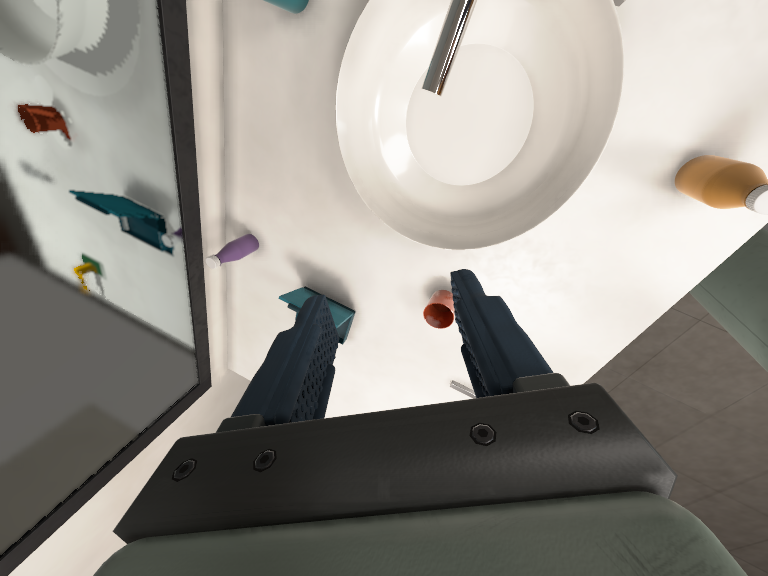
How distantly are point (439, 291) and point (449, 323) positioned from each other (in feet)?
0.284

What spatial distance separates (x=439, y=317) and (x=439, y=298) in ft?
0.234

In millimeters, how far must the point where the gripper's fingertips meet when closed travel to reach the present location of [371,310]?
749

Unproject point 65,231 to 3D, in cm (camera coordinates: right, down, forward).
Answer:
(-56.1, -10.0, 53.1)

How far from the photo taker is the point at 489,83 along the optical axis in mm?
540

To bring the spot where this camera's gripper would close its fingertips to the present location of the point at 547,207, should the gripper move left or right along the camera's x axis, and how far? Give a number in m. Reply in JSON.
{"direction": "right", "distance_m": 0.278}

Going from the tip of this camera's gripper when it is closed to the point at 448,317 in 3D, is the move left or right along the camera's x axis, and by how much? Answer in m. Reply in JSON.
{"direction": "right", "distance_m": 0.162}

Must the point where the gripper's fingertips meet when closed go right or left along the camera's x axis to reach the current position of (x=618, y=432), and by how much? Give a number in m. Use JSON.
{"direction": "right", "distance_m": 0.036}

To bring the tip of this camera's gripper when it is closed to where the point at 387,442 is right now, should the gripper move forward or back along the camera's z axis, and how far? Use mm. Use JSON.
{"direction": "back", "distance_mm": 95}

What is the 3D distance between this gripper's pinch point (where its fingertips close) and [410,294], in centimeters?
67.4

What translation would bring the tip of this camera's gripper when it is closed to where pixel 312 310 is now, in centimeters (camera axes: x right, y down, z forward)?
(-3.6, 0.1, -1.6)

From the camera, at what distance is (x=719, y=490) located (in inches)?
71.15

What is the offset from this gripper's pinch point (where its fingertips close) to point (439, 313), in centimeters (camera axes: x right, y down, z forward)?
(14.4, 5.8, 64.6)

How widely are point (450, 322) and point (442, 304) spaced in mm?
66

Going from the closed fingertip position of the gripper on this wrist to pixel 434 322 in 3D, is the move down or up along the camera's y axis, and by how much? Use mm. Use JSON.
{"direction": "down", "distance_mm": 78}

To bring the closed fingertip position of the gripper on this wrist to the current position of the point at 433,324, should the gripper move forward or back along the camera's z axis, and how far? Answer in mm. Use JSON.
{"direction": "forward", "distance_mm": 609}

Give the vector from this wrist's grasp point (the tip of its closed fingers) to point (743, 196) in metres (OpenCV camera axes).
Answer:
(0.463, -0.128, 0.238)

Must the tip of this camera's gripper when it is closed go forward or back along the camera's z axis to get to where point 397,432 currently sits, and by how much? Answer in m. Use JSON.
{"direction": "back", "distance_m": 0.093}

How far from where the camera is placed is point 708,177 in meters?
0.437

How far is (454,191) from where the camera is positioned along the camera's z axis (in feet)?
2.108
